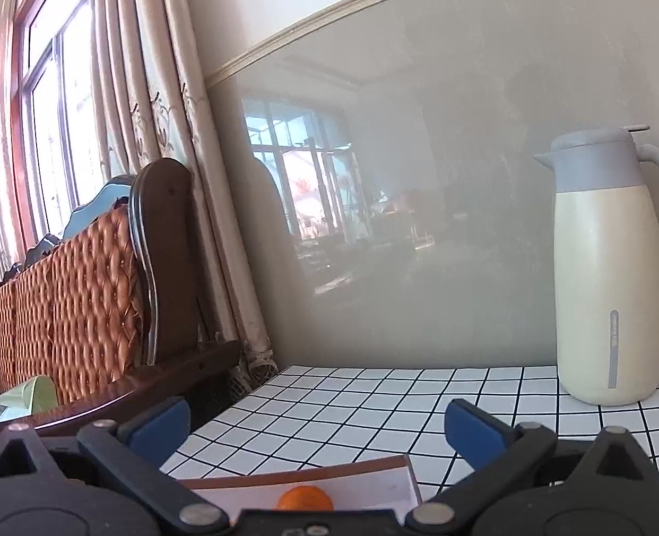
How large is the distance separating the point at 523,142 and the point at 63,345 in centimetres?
97.8

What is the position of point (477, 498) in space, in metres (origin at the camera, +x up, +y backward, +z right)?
(-0.039, -0.057, 0.026)

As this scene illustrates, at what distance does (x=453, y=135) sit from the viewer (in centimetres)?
49.1

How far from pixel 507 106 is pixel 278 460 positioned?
1.650 ft

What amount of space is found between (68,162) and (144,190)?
1019mm

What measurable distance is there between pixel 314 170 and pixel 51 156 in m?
1.72

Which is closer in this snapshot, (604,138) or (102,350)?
(604,138)

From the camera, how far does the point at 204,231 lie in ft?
2.22

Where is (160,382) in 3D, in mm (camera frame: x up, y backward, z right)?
(-157, -506, -238)

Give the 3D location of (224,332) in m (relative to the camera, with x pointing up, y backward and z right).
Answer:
(-0.113, -0.685, -0.188)

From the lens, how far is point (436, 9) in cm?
45.8

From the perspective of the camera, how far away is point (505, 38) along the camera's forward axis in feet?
1.39

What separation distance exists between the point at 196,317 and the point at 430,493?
49.5 centimetres

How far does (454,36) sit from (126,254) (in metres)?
0.61

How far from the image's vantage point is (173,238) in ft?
2.08

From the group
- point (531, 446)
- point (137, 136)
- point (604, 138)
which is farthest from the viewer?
point (137, 136)

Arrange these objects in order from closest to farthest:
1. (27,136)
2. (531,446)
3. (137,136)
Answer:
(531,446)
(137,136)
(27,136)

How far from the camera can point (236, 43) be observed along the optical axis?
2.163 ft

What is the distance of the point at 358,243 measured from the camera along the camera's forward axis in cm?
59.6

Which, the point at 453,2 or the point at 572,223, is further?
the point at 453,2

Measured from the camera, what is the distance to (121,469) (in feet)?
0.20

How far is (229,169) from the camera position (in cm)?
70.0
